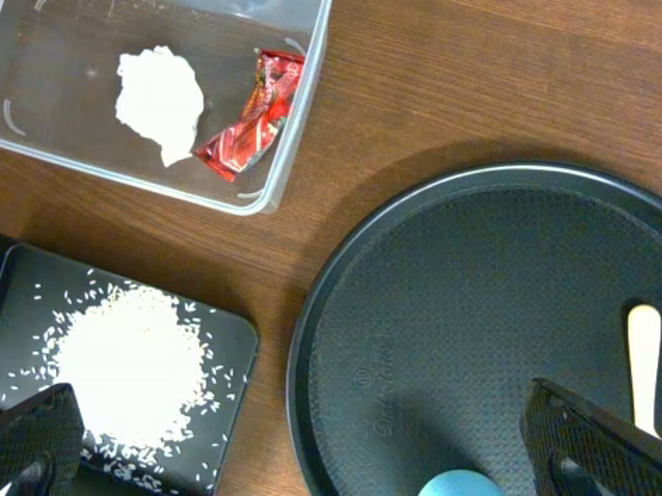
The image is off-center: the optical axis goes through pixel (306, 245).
<question>What are the coordinates, in millimetres, of the tissue ball in a camera-centered frame with axes x right, y down, z forward?</question>
<answer>(-125, -123, 388)</answer>
